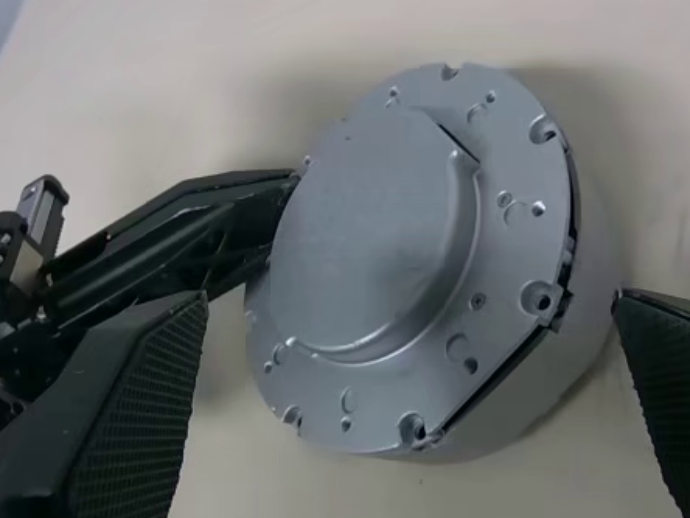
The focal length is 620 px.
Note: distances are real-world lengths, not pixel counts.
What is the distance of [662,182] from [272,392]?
100 mm

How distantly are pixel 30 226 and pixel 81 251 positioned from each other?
26mm

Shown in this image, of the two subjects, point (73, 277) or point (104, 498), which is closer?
point (104, 498)

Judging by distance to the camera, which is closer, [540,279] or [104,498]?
[104,498]

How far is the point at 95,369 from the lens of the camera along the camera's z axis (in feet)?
0.23

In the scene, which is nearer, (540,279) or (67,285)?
(540,279)

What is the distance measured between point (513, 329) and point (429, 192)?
3.2 cm

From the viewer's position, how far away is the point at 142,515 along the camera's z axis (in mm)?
72

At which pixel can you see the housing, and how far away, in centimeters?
(414,280), 11.5 centimeters

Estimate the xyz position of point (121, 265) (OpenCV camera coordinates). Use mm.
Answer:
(-53, 1, 145)

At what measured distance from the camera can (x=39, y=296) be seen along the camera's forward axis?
0.477 ft

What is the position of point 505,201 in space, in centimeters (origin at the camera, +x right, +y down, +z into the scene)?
(3.0, -1.1, 11.5)

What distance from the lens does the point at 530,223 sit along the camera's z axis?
0.11m

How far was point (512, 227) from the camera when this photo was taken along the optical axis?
0.367 ft

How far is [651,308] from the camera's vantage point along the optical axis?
89mm

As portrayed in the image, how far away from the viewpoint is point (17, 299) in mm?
141

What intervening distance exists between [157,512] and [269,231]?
88mm

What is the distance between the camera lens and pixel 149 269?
14.6 cm
